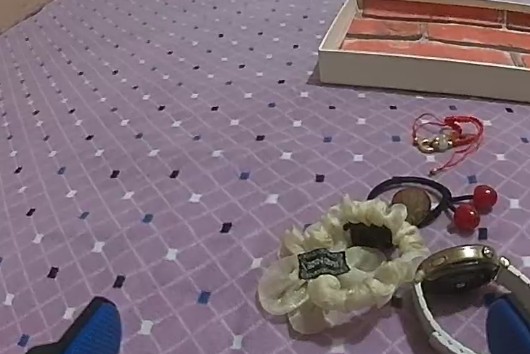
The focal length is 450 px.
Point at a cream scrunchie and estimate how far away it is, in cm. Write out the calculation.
Pixel: (344, 271)
Opposite edges: (263, 307), (411, 224)
Size in the image = √((411 - 263)² + (307 - 224)²) = 170 px
Real size ≈ 8.9 cm
Depth = focal length · real size / size in the image = 450 · 8.9 / 170 = 23.6 cm
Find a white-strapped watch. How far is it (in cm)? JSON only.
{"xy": [475, 307], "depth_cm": 21.4}
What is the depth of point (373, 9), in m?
0.59
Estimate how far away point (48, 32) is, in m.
0.70
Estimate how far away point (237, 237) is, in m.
0.27
